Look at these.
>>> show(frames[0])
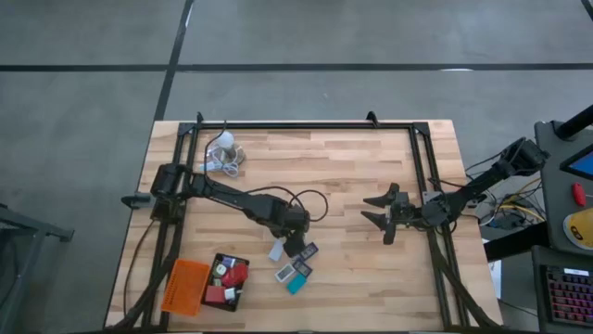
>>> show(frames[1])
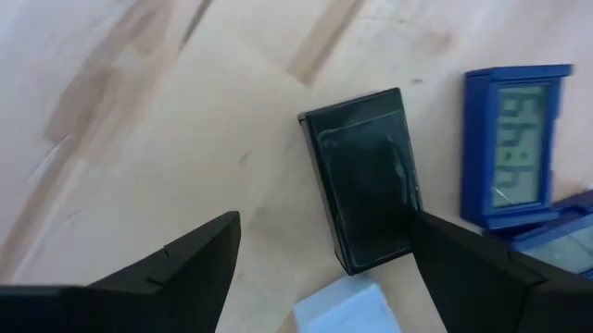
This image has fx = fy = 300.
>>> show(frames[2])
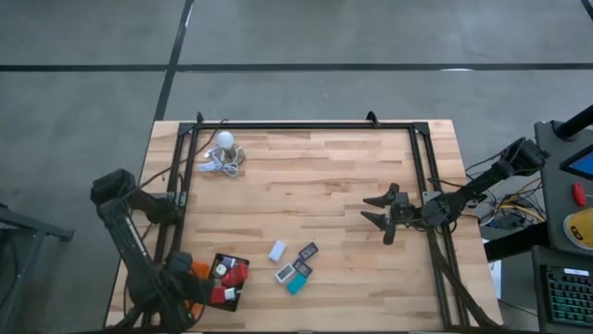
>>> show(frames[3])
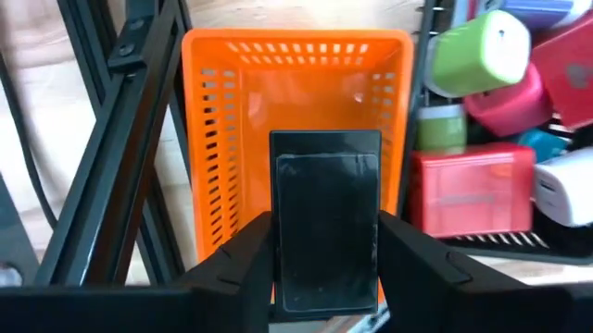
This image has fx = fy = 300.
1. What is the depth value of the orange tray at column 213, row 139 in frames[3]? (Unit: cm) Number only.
18.6
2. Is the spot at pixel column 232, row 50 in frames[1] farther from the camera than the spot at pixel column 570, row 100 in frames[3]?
No.
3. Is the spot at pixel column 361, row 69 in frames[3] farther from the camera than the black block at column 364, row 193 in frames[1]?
Yes.
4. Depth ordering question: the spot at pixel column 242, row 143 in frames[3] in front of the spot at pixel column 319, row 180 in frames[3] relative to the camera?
No.
